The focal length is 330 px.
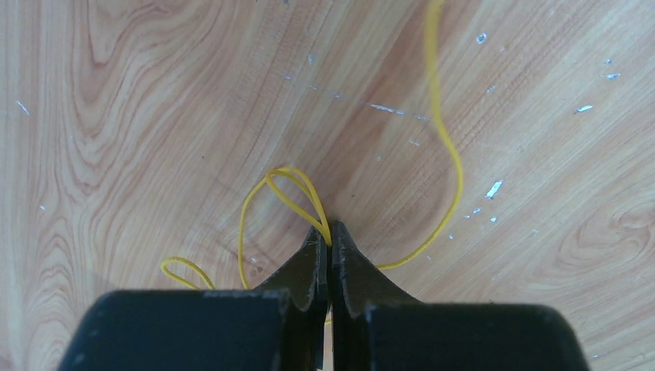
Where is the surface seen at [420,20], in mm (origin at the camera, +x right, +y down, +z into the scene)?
(27, -53, 105)

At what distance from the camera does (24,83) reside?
0.155m

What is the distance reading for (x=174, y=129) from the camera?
14.7 cm

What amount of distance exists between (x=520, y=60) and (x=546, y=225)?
0.064m

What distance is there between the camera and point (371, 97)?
4.72 inches

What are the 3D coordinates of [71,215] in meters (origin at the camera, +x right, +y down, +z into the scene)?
(-0.153, 0.016, 0.193)

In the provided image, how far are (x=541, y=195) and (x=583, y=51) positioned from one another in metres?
0.049

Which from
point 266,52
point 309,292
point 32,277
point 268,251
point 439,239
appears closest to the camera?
point 309,292

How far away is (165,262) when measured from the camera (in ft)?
0.632

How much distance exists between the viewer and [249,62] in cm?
12.4

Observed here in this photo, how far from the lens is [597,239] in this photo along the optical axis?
0.411ft

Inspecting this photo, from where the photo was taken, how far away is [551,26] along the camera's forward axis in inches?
3.84

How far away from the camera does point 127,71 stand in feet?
0.454

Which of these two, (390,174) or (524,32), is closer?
(524,32)

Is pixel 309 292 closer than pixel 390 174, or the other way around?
pixel 309 292

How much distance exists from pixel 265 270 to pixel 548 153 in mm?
138

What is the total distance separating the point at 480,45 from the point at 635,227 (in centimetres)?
8.8

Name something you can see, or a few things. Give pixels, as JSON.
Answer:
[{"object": "thin yellow cable", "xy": [456, 162]}]
